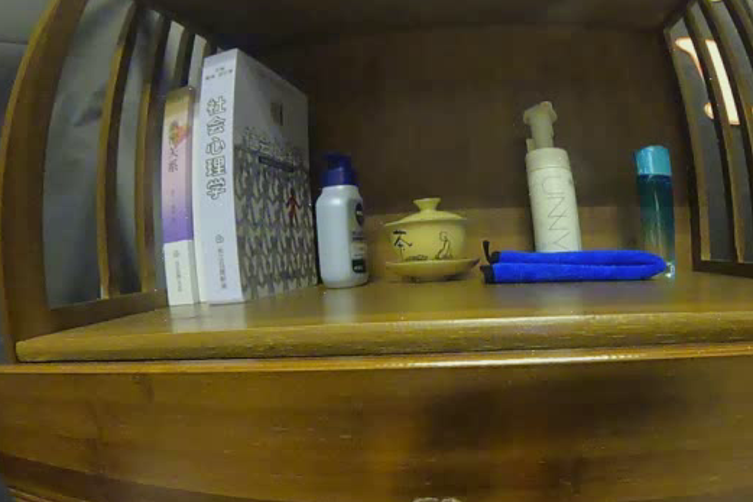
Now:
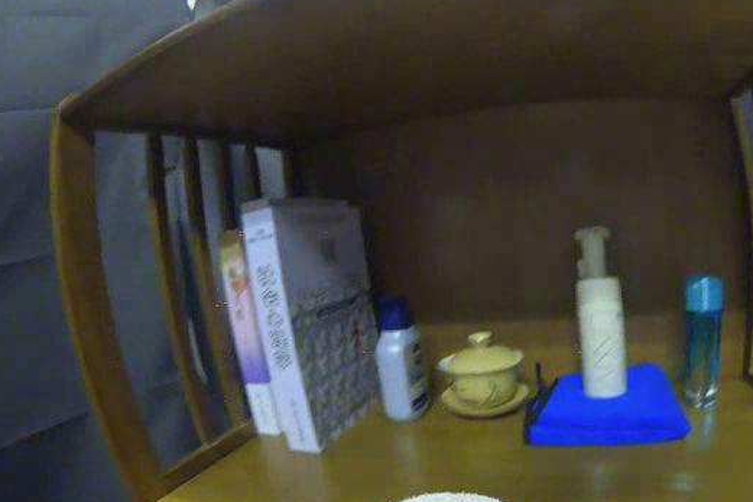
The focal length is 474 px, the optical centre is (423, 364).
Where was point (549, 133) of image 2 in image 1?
[497, 46]
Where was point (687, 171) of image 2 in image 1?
[625, 83]
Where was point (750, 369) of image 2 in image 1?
[702, 257]
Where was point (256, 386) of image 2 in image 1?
[175, 245]
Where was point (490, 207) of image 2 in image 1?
[436, 104]
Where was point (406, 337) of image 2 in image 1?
[349, 193]
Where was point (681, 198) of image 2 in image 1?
[620, 105]
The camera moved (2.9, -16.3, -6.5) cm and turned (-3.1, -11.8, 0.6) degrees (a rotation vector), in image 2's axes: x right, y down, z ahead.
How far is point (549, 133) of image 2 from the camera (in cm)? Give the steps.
Same point in image 1: (497, 46)
Lens distortion: too large to triangulate
Estimated depth ~ 44.5 cm
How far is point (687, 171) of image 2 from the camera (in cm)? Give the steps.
Same point in image 1: (625, 83)
Lens distortion: too large to triangulate
Estimated depth ~ 41.0 cm
